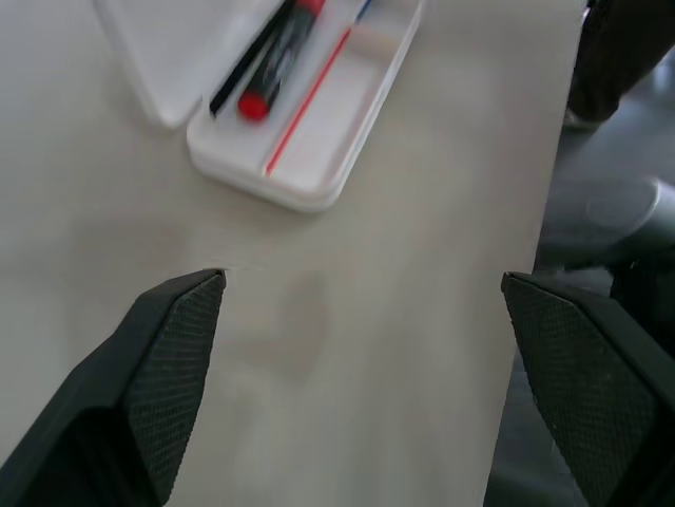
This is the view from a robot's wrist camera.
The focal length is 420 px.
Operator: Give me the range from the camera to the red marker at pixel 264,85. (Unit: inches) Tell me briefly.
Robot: Somewhere near 9 inches.
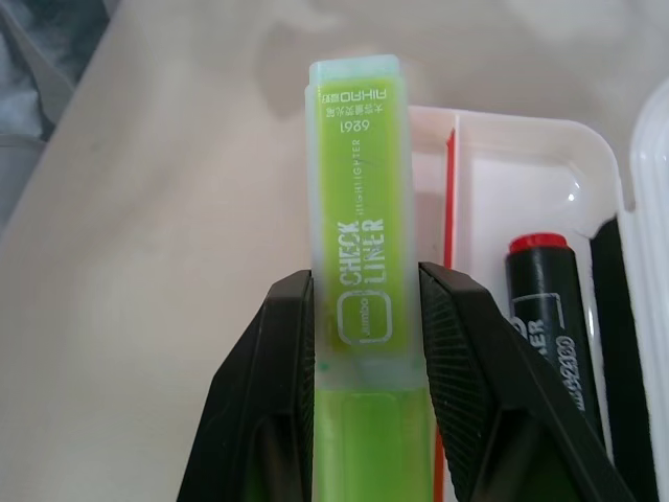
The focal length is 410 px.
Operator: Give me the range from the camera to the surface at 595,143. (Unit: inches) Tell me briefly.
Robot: Somewhere near 6 inches.
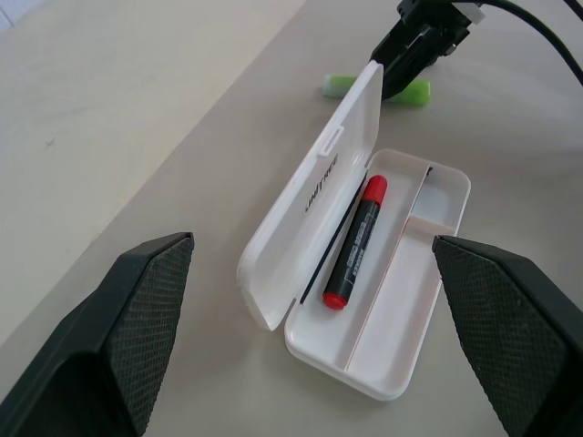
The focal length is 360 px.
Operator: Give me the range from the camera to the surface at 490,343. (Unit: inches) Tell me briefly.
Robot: Somewhere near 3 inches.
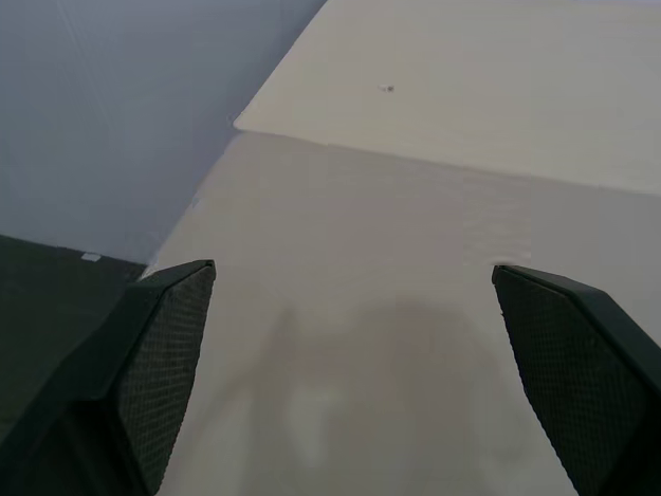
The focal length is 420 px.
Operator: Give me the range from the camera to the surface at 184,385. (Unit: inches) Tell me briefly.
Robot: Somewhere near 3 inches.
